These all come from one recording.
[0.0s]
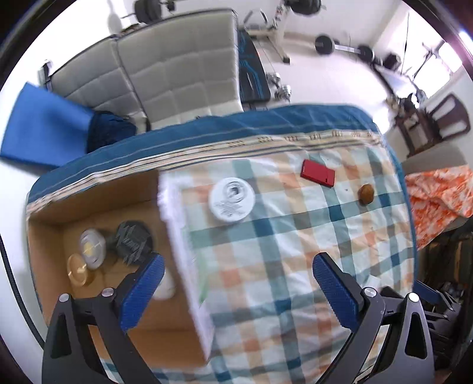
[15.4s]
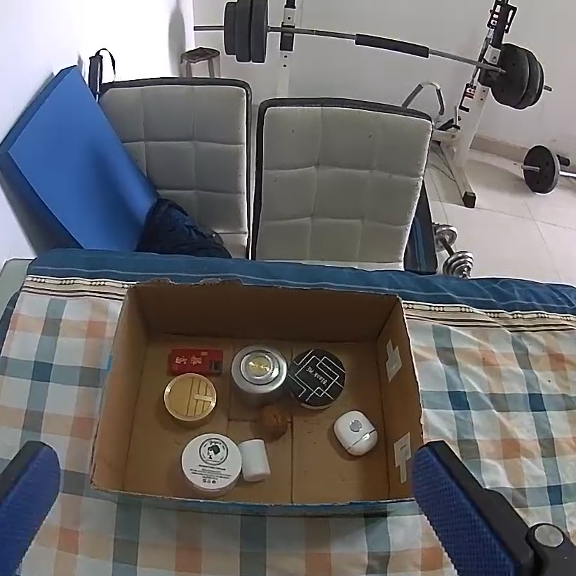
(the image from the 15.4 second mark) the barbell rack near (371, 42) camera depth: 153.4 centimetres.
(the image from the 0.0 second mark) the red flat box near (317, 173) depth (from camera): 31.0 centimetres.
